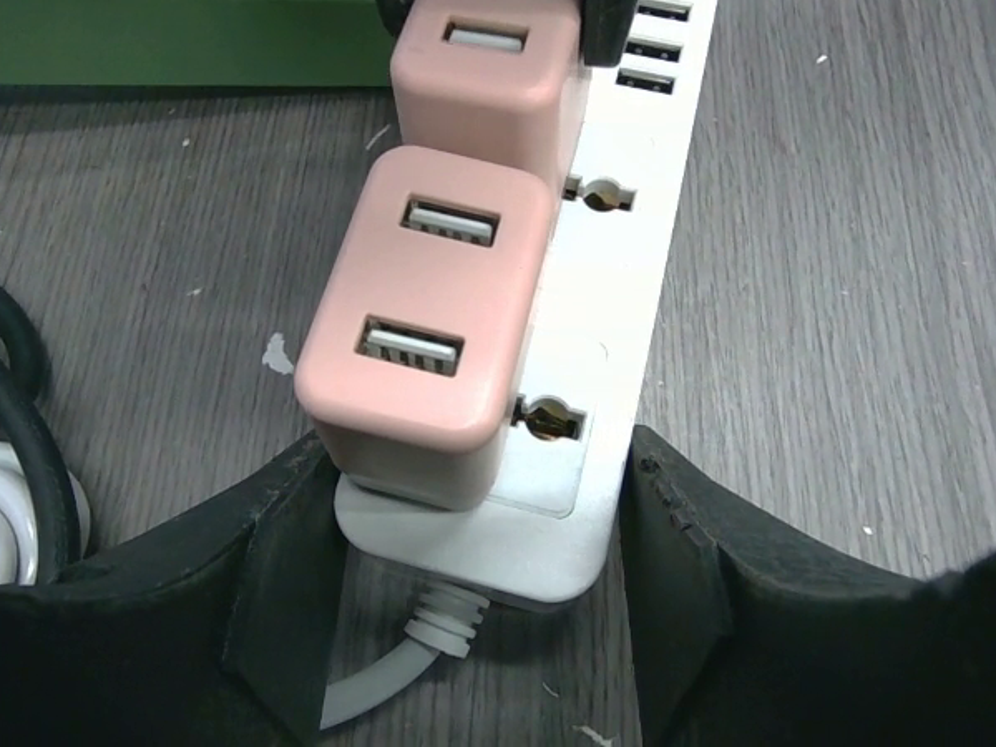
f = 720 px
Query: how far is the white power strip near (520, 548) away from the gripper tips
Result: approximately 0.03 m
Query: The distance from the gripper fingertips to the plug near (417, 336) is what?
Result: approximately 0.06 m
